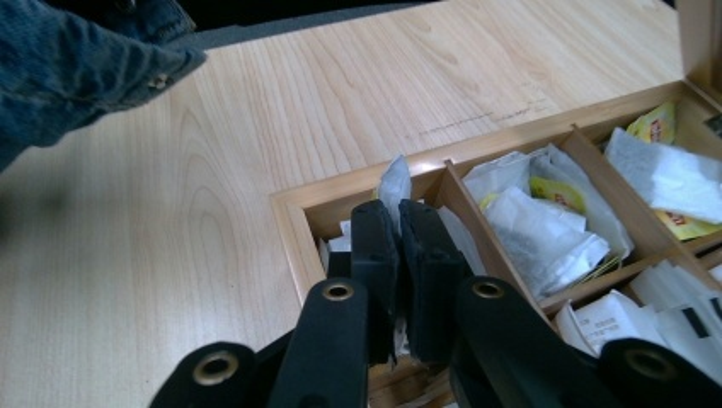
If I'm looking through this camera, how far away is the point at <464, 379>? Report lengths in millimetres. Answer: Approximately 68 millimetres.
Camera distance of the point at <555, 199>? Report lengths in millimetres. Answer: Approximately 176 millimetres.
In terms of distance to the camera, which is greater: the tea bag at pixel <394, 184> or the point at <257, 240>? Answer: The point at <257, 240> is the more distant one.
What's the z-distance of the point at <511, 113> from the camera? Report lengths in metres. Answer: I'd estimate 0.29 metres.
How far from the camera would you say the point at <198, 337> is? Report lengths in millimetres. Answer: Estimated at 196 millimetres.
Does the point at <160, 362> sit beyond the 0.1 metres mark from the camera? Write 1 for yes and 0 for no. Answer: 1
